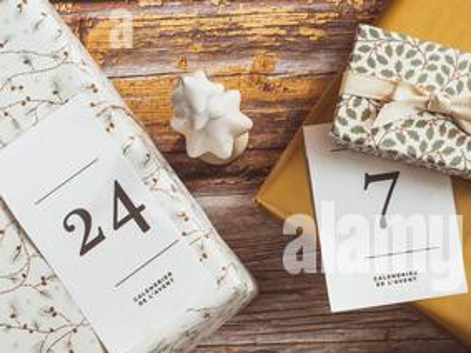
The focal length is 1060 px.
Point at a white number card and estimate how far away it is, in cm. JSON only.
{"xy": [381, 227], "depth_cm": 84.3}
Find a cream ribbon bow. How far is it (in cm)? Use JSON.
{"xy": [440, 105], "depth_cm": 80.1}
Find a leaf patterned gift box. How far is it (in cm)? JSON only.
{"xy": [440, 109], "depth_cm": 80.3}
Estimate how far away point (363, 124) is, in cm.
80.6
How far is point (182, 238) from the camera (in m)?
0.79
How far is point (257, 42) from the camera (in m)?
0.93
